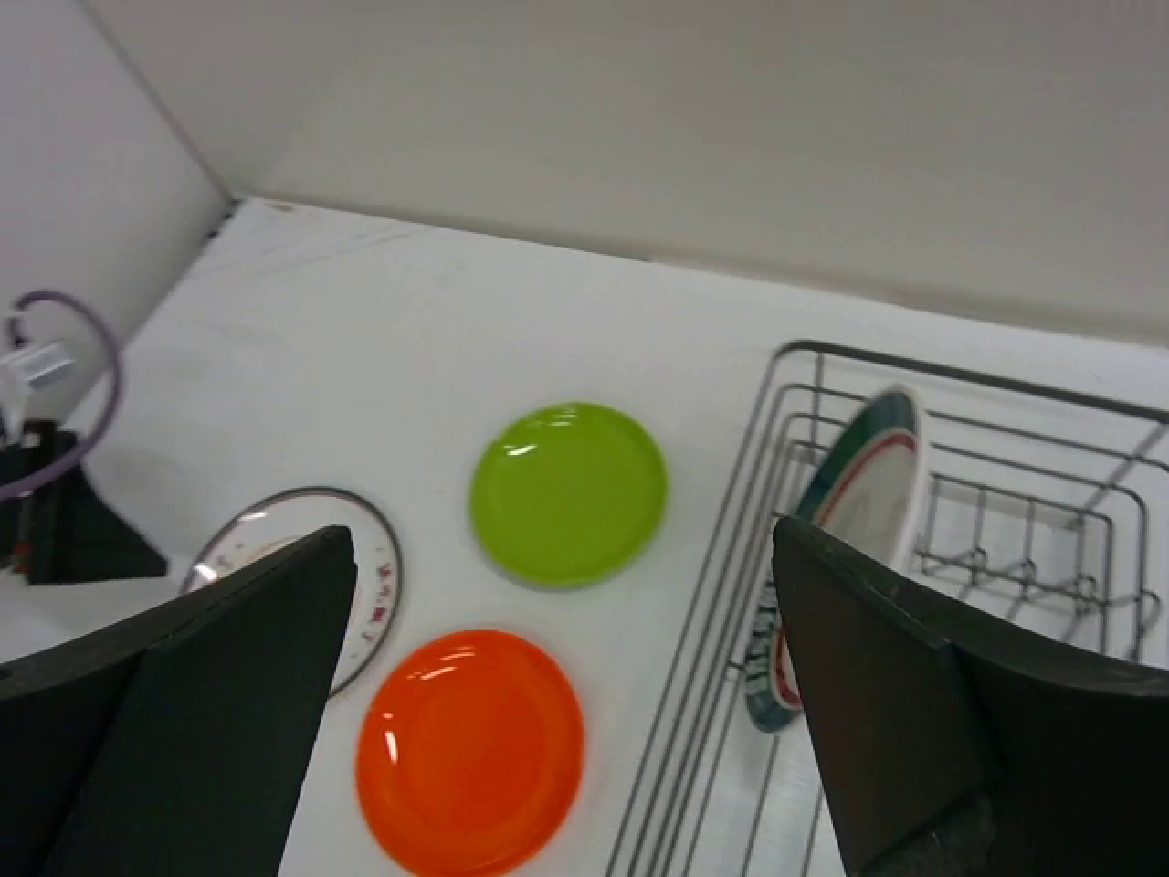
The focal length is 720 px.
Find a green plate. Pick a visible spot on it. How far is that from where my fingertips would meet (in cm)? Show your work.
Where the fingertips would meet: at (562, 537), depth: about 14.9 cm
Green plate: at (568, 492), depth: about 55.1 cm
Ahead = object depth - fingertip depth = 55.1 - 14.9 = 40.2 cm
Right of the fingertips: about -0.9 cm
Down from the fingertips: about 1.8 cm
Straight-line distance = sqrt(ahead^2 + right^2 + down^2) = sqrt(40.2^2 + (-0.9)^2 + 1.8^2) = 40.3 cm
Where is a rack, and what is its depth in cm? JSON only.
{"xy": [1027, 587], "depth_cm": 46.8}
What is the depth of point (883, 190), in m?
0.523
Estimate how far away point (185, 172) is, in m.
0.792
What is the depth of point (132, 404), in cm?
67.5
